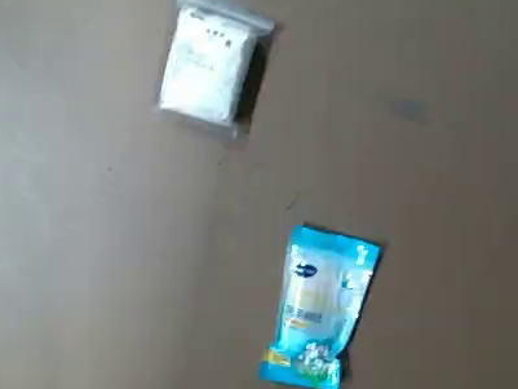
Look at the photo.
Input: Longest side of the medical cotton swabs at (319, 309) — how long (m)?
Output: 0.177
Input: Quick one: is the medical cotton swabs at (319, 309) under 0.1 m wide?
Output: yes
Input: Work out how far the medical cotton swabs at (319, 309) is from the camera's viewpoint. Answer in m.
Output: 0.535
